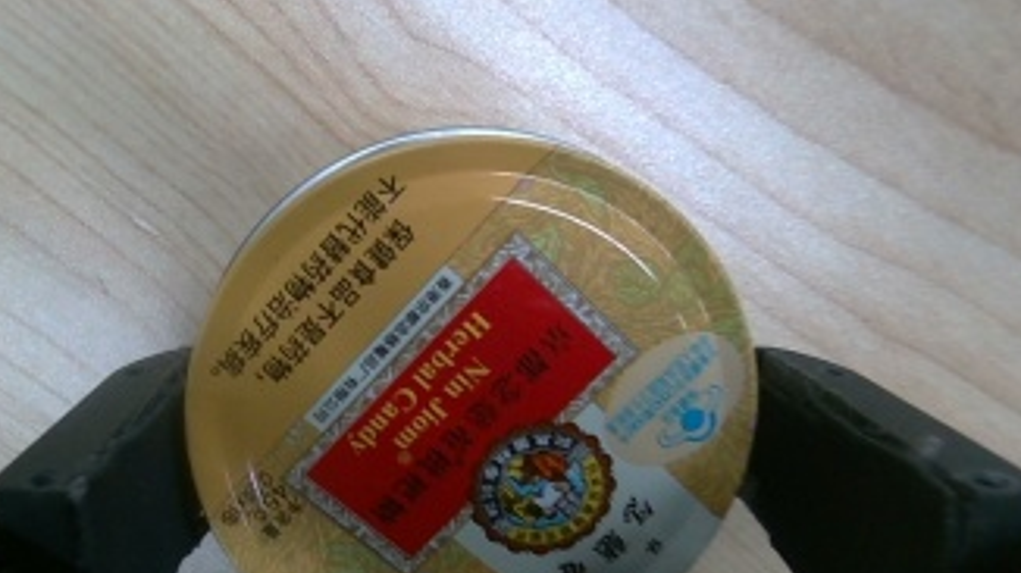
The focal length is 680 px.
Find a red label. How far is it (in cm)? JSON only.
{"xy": [515, 355], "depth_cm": 6.8}
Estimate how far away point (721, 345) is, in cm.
6.9
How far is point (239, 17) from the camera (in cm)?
9.0
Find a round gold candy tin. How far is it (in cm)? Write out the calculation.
Pixel: (471, 402)
Edge pixels: (189, 400), (753, 400)
Span in the image = 753 - 189 = 564 px
Real span ≈ 5.8 cm
Distance = focal length * real span / span in the image = 680 * 5.8 / 564 = 7.0 cm
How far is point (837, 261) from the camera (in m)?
0.10
